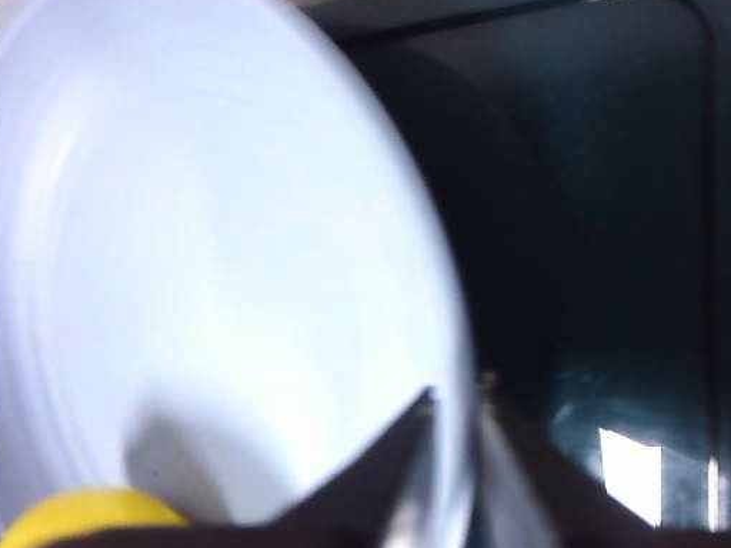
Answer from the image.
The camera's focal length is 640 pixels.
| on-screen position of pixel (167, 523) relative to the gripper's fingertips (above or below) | Below. |
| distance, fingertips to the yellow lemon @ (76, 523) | 105 mm. |
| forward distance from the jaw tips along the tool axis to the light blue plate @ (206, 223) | 75 mm. |
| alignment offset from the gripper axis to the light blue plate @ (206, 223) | Left 73 mm / up 20 mm. |
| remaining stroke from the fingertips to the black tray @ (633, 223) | 27 mm. |
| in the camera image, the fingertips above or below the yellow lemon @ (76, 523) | Above. |
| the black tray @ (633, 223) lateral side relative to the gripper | Right. |
